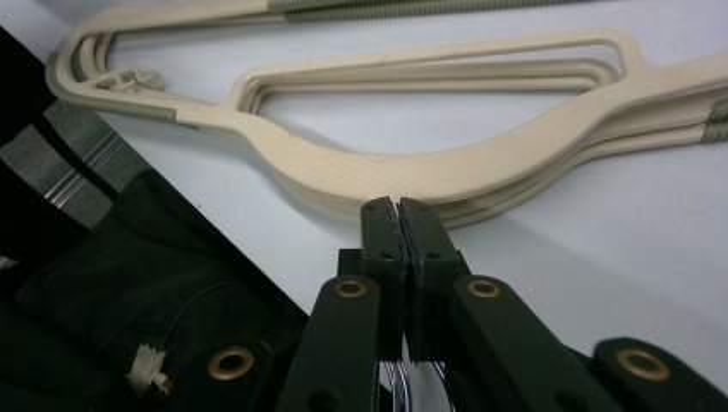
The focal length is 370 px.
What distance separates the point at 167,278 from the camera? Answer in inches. About 9.5 inches from the camera.
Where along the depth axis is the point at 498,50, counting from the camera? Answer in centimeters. The point at 498,50 sits about 15.0 centimeters away.
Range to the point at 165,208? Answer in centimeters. 27.4 centimeters from the camera.
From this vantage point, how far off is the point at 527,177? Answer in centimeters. The depth is 12.2 centimeters.
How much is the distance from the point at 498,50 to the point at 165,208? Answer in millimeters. Estimated: 244 millimeters.
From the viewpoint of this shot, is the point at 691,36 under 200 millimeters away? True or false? True.
